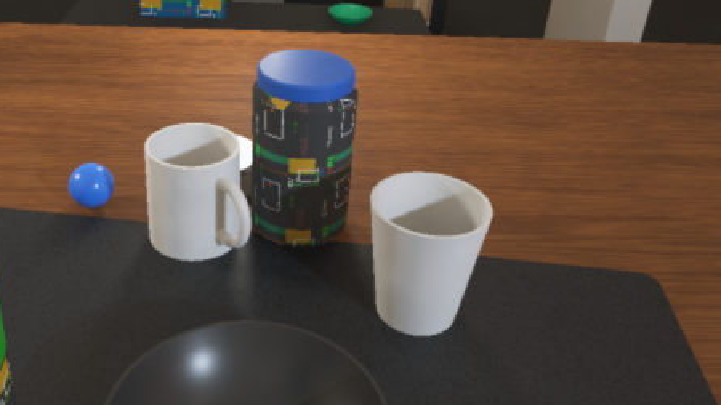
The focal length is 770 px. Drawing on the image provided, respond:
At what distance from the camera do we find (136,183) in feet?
2.402

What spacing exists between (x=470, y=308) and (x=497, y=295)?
0.100ft

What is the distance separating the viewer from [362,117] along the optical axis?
89.2 centimetres

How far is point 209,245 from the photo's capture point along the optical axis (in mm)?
636

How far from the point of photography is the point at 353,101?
2.016 ft

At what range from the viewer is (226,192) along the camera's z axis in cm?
62.2

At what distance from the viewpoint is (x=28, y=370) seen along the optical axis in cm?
52.1

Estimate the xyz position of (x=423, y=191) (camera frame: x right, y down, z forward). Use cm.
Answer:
(4.8, -0.9, 60.3)

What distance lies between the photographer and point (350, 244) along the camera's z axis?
679mm

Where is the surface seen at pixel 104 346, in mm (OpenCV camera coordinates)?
(-183, 103, 547)

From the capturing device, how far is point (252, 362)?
1.691ft

